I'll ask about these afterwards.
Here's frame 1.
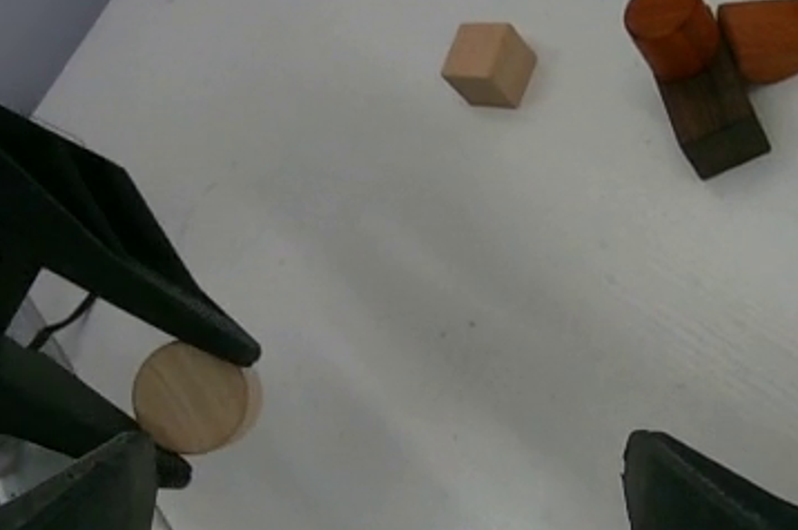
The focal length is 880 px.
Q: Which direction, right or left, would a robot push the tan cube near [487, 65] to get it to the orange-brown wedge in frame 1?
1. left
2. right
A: 2. right
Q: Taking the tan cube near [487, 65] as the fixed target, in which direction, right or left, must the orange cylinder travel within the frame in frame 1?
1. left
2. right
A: 1. left
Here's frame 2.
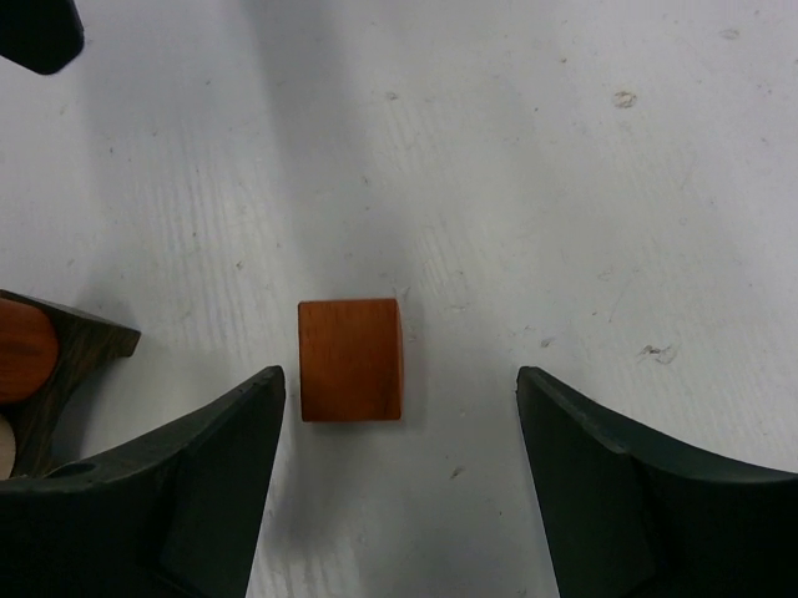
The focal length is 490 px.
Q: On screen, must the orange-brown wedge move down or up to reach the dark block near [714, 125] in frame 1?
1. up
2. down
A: 2. down
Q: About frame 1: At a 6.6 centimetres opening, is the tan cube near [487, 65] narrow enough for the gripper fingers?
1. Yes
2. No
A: 1. Yes
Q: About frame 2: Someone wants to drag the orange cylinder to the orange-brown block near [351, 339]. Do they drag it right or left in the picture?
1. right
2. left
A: 1. right
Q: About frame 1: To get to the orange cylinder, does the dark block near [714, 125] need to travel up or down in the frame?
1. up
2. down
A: 1. up
